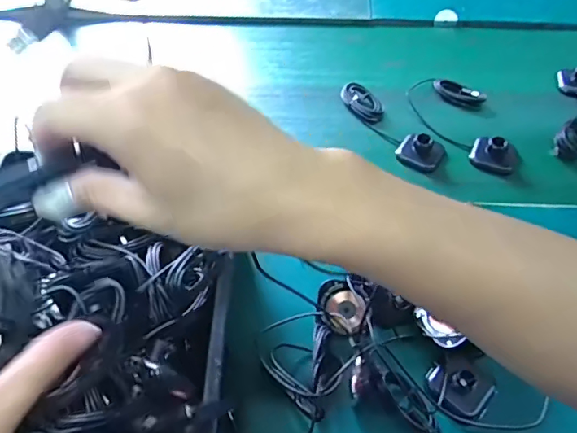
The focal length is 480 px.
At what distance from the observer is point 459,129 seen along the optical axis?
712 mm

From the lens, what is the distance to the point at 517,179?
2.097 feet

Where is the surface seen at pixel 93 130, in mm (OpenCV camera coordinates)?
(-74, -33, 182)

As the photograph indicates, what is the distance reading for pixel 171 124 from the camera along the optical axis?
179mm

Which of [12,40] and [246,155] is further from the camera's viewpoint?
[12,40]

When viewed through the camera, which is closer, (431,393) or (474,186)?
(431,393)

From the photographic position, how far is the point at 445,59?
79.4 cm

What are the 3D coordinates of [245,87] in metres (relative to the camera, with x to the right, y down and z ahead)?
(-0.066, -0.200, 0.739)

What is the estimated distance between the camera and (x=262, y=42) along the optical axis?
0.808m

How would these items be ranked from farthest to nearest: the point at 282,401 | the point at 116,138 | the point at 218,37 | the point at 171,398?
the point at 218,37 > the point at 282,401 > the point at 171,398 > the point at 116,138

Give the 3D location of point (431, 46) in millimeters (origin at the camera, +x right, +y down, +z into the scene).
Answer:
(239, -284, 797)

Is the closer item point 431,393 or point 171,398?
point 171,398

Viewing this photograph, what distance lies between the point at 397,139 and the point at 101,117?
0.560 m

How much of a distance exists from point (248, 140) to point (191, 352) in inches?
12.22

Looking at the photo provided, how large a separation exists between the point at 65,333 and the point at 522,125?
0.727 metres

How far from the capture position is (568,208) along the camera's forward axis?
59.0 cm

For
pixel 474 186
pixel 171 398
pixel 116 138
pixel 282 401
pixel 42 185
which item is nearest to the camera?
pixel 116 138

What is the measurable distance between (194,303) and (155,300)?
0.047 metres

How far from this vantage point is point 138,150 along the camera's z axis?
0.179 metres

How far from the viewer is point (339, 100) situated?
0.725m

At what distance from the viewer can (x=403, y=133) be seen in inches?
27.30

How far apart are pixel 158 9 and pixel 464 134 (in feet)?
1.902

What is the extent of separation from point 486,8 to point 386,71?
315 millimetres
